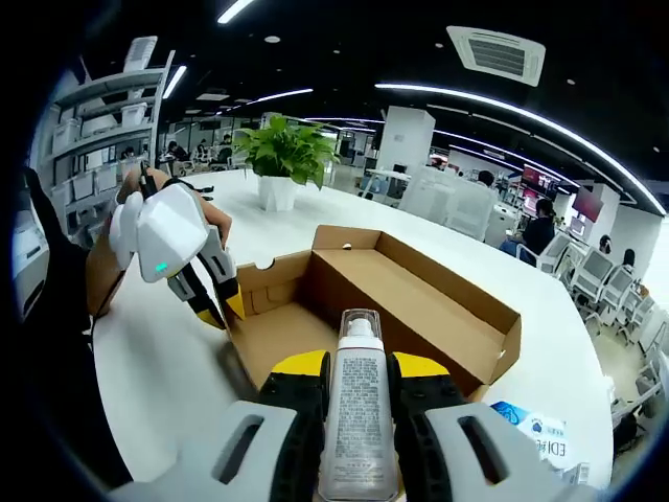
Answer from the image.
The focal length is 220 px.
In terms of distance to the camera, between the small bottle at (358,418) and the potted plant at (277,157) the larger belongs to the potted plant.
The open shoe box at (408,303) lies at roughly 10.4in from the camera.
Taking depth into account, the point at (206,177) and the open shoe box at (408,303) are 61.3in apart.
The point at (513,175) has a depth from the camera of 166.2in.
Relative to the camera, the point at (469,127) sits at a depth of 170.8in.
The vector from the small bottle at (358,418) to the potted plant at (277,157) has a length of 27.5in.
